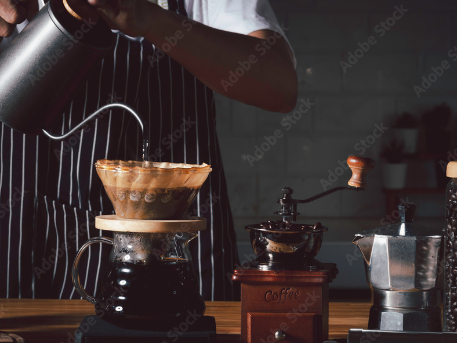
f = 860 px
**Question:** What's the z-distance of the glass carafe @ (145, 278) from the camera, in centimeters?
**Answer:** 98.0 centimeters

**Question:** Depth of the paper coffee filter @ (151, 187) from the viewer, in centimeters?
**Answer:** 95.8 centimeters

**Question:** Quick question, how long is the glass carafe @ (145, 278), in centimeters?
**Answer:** 14.2 centimeters

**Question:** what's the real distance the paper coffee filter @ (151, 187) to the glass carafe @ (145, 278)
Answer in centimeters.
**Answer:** 10.8 centimeters

